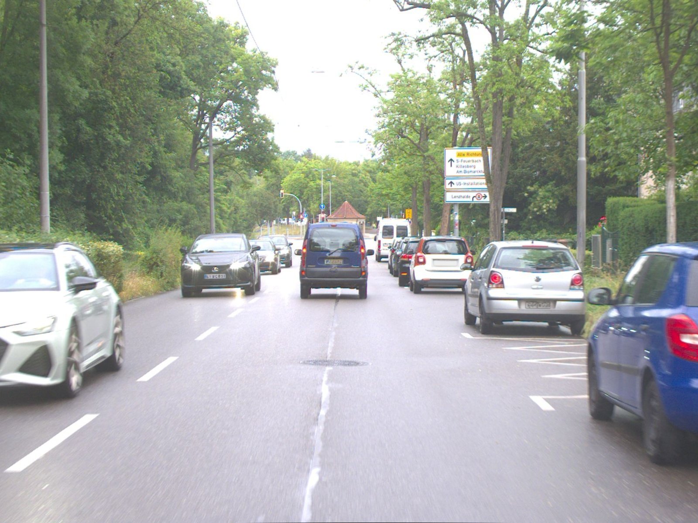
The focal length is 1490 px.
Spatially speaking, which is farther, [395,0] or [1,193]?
[395,0]

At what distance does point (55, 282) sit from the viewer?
14966mm

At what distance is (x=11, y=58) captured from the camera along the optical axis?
56.8m

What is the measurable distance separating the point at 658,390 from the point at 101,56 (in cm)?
5130

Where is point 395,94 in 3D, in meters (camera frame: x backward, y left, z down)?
(-77.88, -2.40, -8.64)

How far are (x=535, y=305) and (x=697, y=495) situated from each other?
1333 cm

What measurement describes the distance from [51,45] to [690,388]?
5498 centimetres

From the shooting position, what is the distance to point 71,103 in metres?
58.7

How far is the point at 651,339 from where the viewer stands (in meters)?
10.3

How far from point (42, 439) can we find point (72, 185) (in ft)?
168

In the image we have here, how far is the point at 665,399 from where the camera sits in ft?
32.7

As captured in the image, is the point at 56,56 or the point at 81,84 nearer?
the point at 81,84

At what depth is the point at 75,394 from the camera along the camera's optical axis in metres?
14.1

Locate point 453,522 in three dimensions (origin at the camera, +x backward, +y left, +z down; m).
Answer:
(-7.94, -0.56, 1.38)

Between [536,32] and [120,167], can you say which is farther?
[120,167]

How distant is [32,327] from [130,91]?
174ft

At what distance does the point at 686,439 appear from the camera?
9.70 meters

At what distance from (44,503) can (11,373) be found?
5.43 metres

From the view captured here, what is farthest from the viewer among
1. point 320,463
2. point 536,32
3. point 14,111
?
point 14,111

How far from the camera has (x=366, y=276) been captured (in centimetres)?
3491

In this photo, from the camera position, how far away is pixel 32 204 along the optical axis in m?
52.9

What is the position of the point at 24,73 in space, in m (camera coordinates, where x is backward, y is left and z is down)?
(-56.95, 12.34, -7.11)

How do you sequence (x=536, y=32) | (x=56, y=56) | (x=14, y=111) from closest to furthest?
1. (x=536, y=32)
2. (x=14, y=111)
3. (x=56, y=56)
